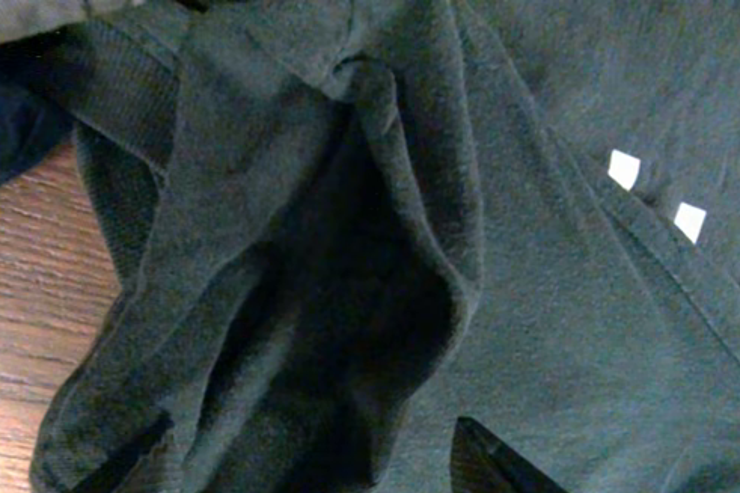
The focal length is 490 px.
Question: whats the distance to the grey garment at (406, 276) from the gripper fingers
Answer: The distance from the fingertips to the grey garment at (406, 276) is 5.2 cm.

